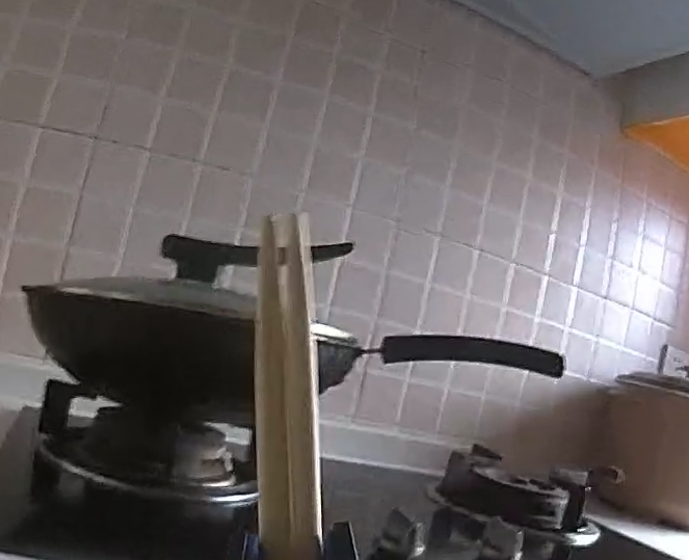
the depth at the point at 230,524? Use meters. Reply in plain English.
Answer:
From the lens, the point at 230,524 is about 0.437 metres away.
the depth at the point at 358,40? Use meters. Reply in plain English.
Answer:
From the lens, the point at 358,40 is about 0.920 metres away.
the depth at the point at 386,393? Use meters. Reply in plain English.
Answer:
From the lens, the point at 386,393 is about 0.931 metres away.
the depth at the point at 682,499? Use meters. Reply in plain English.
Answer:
From the lens, the point at 682,499 is about 0.871 metres away.
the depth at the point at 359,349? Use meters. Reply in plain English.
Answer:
From the lens, the point at 359,349 is about 0.550 metres away.
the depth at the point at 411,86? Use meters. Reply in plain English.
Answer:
From the lens, the point at 411,86 is about 0.952 metres away.
